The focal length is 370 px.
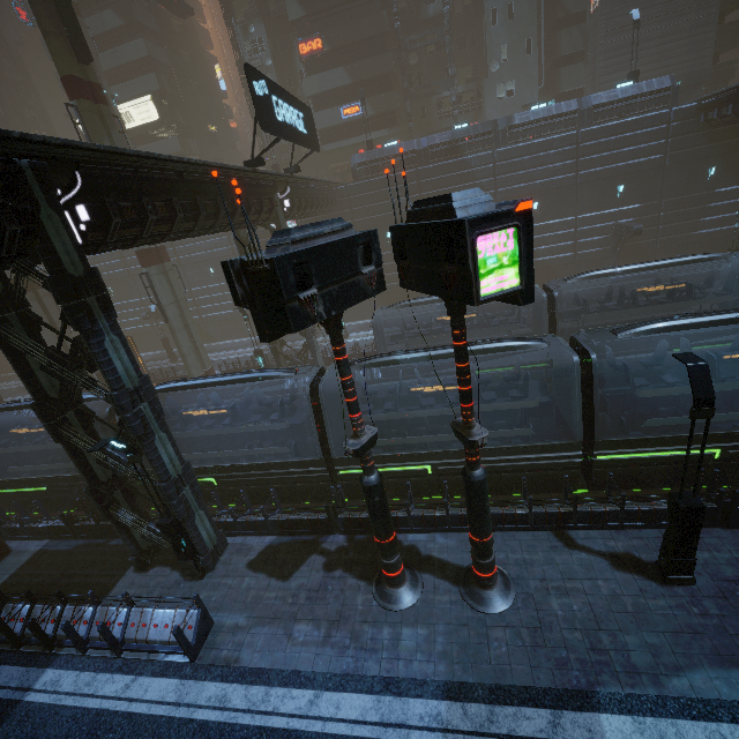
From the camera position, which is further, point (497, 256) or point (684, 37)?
point (684, 37)

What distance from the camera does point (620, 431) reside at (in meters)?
11.8

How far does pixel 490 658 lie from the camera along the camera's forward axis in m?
8.34

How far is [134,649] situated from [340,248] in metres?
11.9

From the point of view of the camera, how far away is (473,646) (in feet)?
28.3

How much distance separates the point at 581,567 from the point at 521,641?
2.69m

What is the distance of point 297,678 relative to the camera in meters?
8.75

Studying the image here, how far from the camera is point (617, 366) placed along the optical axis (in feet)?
39.1

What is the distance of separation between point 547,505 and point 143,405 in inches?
483

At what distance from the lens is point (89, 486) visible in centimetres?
1126

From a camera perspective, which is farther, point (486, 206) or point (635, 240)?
point (635, 240)

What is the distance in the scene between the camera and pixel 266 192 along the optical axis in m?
18.1

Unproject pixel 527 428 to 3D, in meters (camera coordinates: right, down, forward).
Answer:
(4.92, 1.86, 11.53)

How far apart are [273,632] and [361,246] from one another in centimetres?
1007

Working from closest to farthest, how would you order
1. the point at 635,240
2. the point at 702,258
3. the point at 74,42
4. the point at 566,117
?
the point at 702,258, the point at 74,42, the point at 566,117, the point at 635,240

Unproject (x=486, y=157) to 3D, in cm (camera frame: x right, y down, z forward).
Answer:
(918, -1659, 2894)

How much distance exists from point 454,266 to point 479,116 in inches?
1656

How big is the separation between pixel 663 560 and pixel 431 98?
43789 millimetres

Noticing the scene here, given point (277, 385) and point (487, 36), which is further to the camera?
point (487, 36)

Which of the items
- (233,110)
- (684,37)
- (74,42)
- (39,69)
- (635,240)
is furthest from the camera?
(39,69)

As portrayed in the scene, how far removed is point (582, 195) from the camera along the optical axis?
29.2m

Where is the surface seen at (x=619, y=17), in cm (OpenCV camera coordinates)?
(2197, -3090, 3247)

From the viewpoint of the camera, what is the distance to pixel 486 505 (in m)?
8.46
